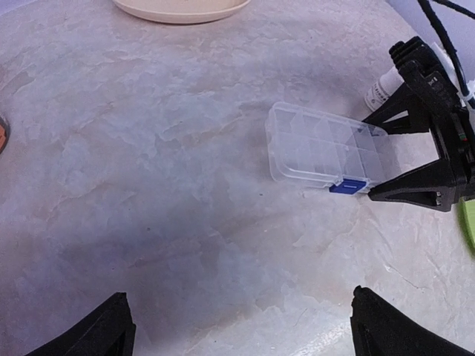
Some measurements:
how far left right up down to get on the white bowl @ column 191, row 15
Use centimetres. Count right and up as positive.
Answer: [-5.1, 14.0]
how far r the fingers from the lid @ column 319, row 148
Use centimetres.
Answer: 14.1
whats the distance gripper tips -> the small white bottle @ column 390, row 81
Use centimetres.
Answer: 27.3
What's the camera depth reading for the white bowl @ column 191, row 15? Use centimetres.
Answer: 24.6
